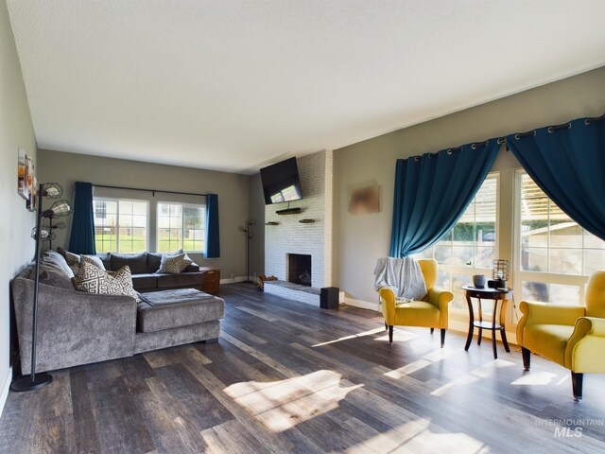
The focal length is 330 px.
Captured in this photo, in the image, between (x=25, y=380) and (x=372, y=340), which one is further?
(x=372, y=340)

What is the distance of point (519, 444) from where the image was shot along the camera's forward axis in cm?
189

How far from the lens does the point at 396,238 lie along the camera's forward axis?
4746mm

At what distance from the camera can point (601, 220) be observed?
2908 mm

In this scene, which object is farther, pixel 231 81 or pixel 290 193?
pixel 290 193

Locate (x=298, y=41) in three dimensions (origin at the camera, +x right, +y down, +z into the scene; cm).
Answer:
(-3, -147, 260)

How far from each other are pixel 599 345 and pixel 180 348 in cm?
358

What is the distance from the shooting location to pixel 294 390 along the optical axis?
2533mm

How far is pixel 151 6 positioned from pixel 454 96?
303 cm

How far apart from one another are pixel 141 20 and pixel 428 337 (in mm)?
4118

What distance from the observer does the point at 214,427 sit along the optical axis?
6.64ft

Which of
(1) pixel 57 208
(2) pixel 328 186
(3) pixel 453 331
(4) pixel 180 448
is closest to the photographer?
(4) pixel 180 448

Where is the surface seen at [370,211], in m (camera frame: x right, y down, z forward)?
(1.09, -0.25, 5.30)

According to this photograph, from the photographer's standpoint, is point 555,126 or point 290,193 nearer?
point 555,126

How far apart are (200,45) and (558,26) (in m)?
2.73

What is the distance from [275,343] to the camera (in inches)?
142

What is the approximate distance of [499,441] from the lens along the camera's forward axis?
75.2 inches

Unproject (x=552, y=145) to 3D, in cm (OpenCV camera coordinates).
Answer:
(247, -81, 325)

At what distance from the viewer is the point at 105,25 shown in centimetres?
242

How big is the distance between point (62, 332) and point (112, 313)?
1.25 feet

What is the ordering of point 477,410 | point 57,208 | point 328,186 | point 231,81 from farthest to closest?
point 328,186 > point 231,81 > point 57,208 > point 477,410

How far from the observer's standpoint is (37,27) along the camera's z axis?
2.46 meters

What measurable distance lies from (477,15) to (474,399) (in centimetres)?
273
